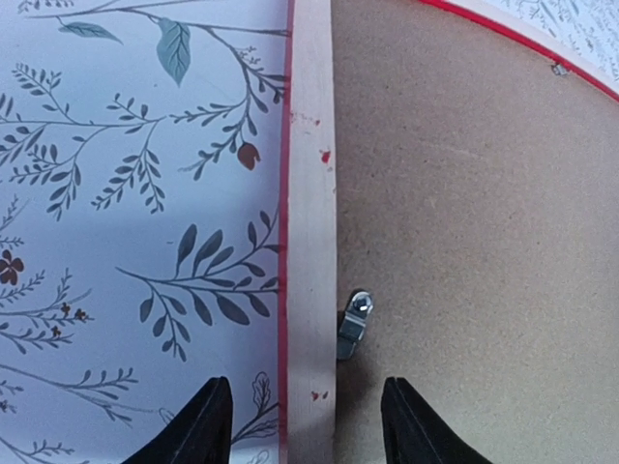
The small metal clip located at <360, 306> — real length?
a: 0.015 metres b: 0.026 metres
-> b
